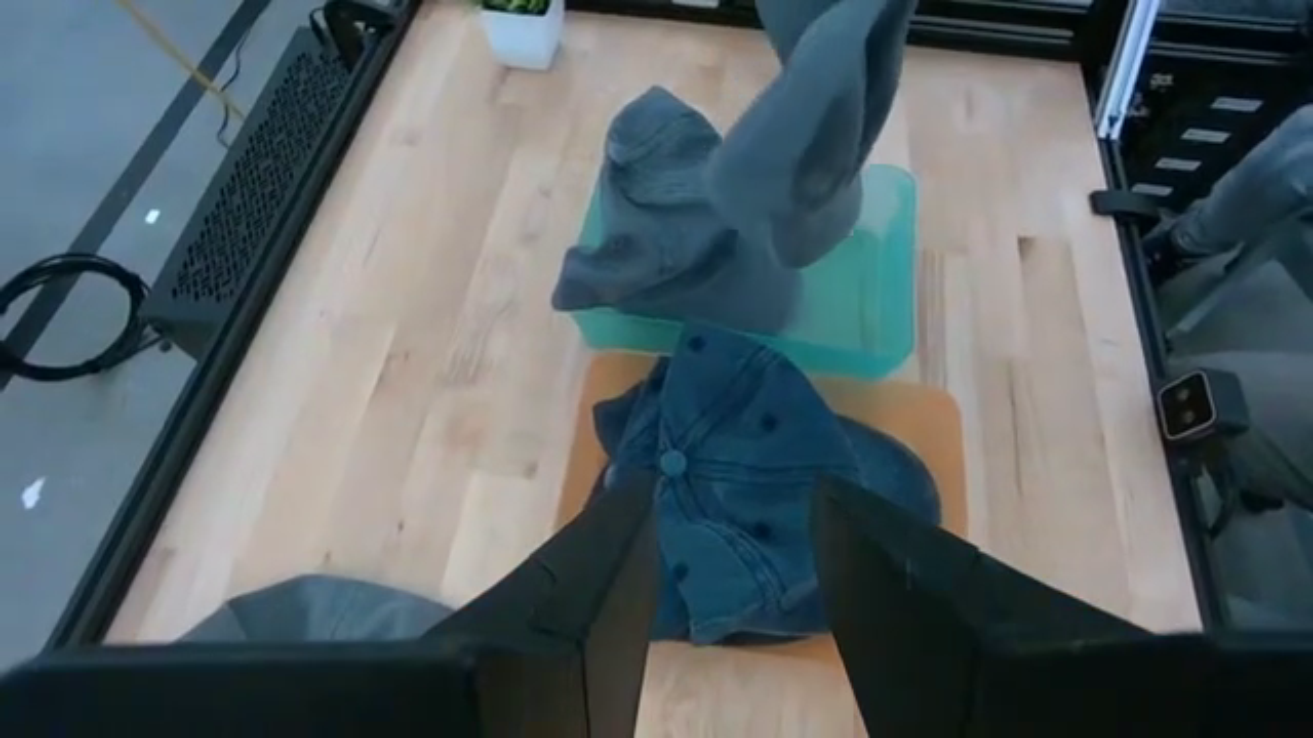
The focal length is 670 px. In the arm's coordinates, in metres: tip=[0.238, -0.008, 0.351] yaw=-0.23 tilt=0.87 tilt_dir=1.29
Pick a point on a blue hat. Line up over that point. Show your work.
Blue hat: pixel (727, 423)
Going straight down, the gripper lands at: (650, 684)
Gap right in the image ≈ 0.041 m
Gap up in the image ≈ 0.136 m
Image right, in the arm's axes = (cos(yaw), sin(yaw)) = (cos(-0.23), sin(-0.23)) = (0.974, -0.228)
Image up, in the arm's axes = (-sin(yaw), cos(yaw)) = (0.228, 0.974)
Move = gap right · image right + gap up · image up = 0.041 · (0.974, -0.228) + 0.136 · (0.228, 0.974) = (0.071, 0.123) m
Target = tip + move = (0.238, -0.008) + (0.071, 0.123) = (0.309, 0.115) m
Length of the move = √(0.071² + 0.123²) = 0.142 m
Lined up to begin with (within 0.02 m)? 0.142 ≥ 0.02, so no
